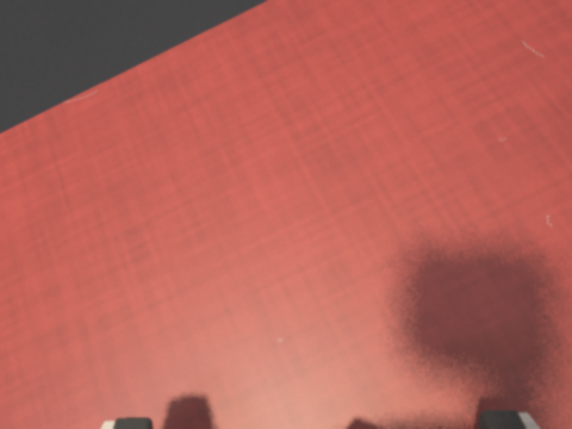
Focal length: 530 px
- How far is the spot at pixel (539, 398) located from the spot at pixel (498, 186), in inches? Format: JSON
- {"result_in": 2.2}
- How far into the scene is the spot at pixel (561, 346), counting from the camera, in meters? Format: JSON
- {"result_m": 0.133}
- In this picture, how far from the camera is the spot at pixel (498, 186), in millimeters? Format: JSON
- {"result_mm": 149}
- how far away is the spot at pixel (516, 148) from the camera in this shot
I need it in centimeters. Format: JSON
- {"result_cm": 15.2}
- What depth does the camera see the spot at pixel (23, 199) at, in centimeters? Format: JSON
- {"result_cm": 17.1}
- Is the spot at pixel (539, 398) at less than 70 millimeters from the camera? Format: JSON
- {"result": false}
